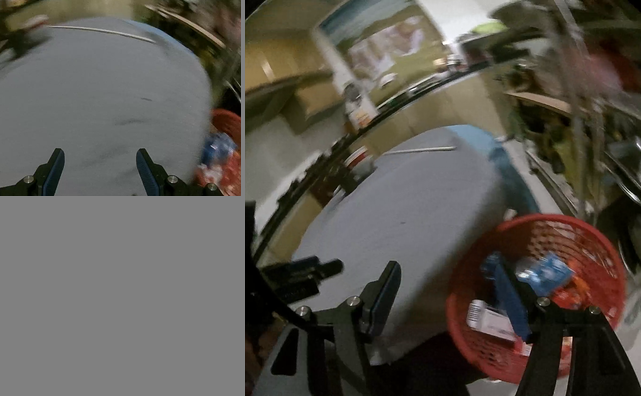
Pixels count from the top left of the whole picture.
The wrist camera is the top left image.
**Determine whether the thin white stick at (99, 30) is positioned at a distance of less than 0.23 meters from the camera. Return a boolean.**
False

**Determine whether the bare gray table at (76, 93) is positioned at a distance of less than 0.2 meters from the camera. Return a boolean.**
False

**Determine whether the surface at (56, 3) is positioned at a distance of less than 0.8 meters from the camera. Return a boolean.**
False

